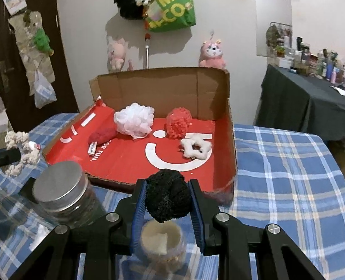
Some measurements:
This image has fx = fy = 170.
Operator: How far away does the black pom-pom at [167, 199] sit from the point where this was shot? Reply in plain English.
Robot: Depth: 0.10 meters.
Operator: How far away does the spot at pixel [274, 180] sit from the point where this was shot? Reply in plain English.
Robot: Depth: 0.26 meters.
Operator: How far away does the spot at pixel [72, 49] sit from the point where this was shot? Reply in plain English.
Robot: Depth: 1.32 meters.
Operator: How far away does the spot at pixel [95, 23] sit from the point where this was shot? Reply in plain English.
Robot: Depth: 1.14 meters.
